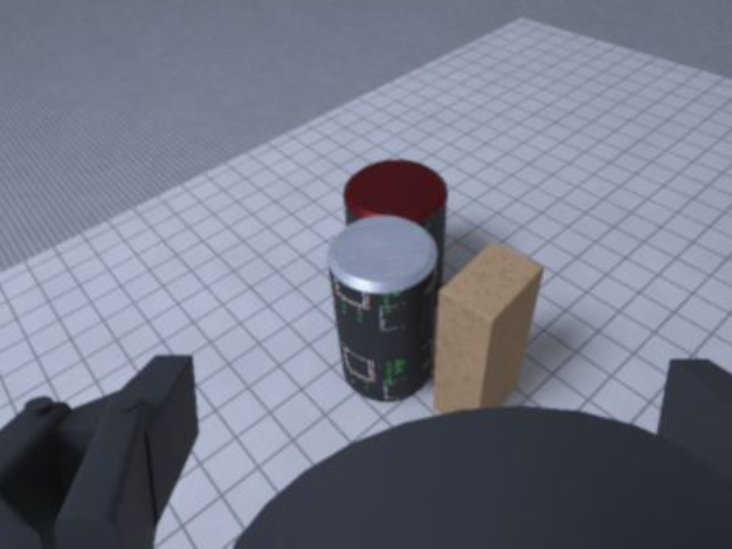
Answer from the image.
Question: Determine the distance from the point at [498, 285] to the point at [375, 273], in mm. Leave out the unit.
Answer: 67

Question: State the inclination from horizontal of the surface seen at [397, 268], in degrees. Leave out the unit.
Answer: 0

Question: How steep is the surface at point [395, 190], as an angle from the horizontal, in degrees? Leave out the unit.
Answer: 0

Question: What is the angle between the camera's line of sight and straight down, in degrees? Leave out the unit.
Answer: 44

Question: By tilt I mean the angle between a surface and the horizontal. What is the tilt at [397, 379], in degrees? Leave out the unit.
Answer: 90

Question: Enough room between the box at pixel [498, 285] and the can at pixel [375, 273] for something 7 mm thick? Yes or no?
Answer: Yes

